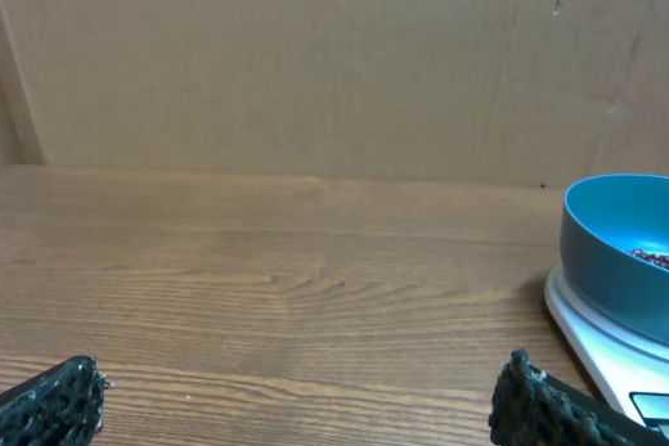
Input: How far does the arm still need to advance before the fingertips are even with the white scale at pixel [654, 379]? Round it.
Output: 0.13 m.
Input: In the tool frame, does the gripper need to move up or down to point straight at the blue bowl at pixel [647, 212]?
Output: Down.
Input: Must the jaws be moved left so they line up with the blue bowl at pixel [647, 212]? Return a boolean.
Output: False
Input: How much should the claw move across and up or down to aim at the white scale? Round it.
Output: Right 0.23 m, down 0.13 m.
